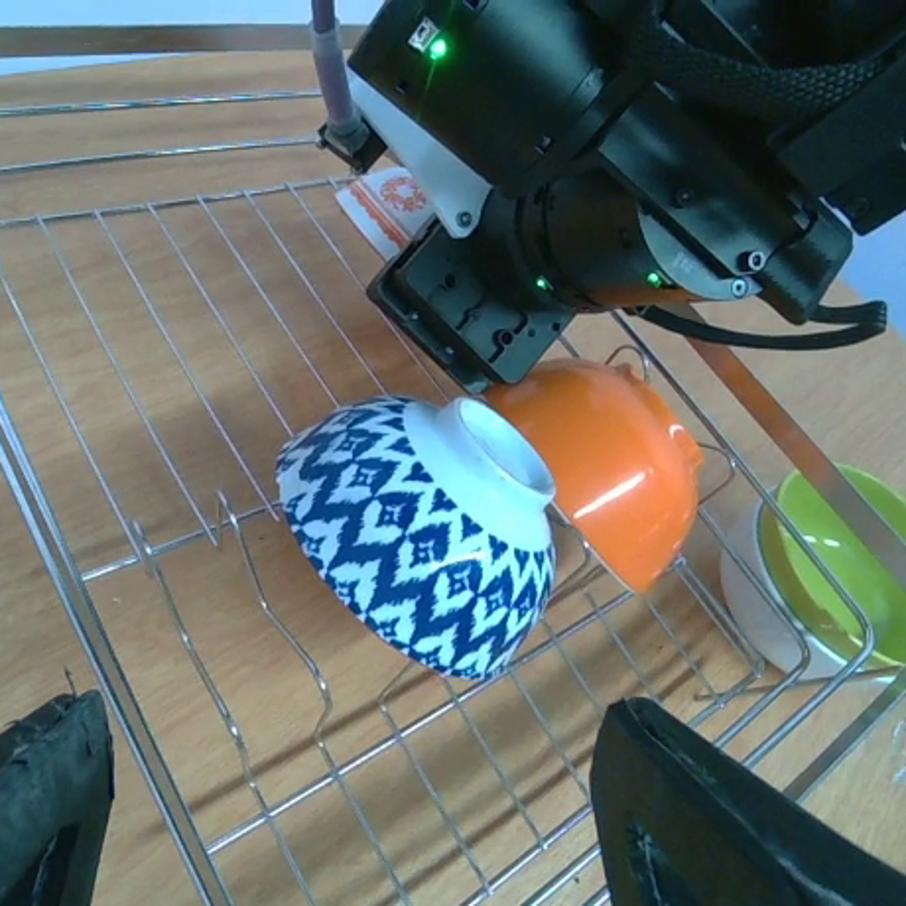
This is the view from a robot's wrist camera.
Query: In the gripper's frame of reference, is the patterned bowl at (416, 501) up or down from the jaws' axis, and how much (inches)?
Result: 1.8 inches down
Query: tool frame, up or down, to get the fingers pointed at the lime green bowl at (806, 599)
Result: Down
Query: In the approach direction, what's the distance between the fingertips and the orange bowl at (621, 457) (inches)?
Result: Around 8.2 inches
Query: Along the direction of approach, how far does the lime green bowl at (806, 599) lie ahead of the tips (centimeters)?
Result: Around 22.8 centimeters
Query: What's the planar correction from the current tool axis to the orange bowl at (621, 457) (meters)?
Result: 0.105 meters to the right, then 0.058 meters down
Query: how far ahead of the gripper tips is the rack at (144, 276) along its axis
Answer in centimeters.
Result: Around 35.3 centimeters
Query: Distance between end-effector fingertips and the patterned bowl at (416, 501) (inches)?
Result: Around 6.0 inches
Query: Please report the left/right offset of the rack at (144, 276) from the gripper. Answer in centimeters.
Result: 11.7 centimeters to the left
